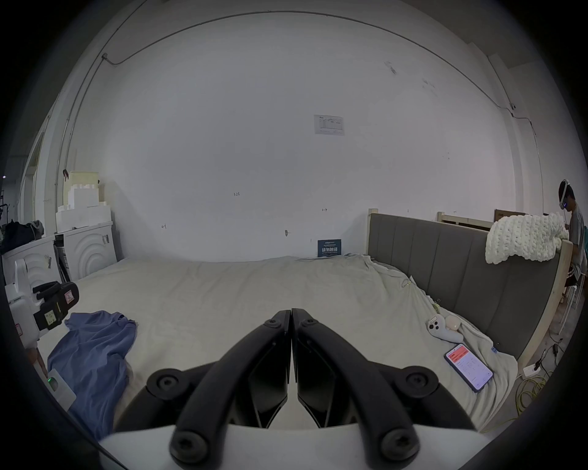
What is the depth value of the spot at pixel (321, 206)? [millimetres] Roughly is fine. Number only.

1209

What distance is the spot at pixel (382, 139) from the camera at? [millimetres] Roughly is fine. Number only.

1147

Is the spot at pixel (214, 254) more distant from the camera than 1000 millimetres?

Yes

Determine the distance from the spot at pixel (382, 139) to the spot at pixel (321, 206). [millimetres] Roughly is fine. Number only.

764

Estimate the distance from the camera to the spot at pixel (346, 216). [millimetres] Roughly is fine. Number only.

1236

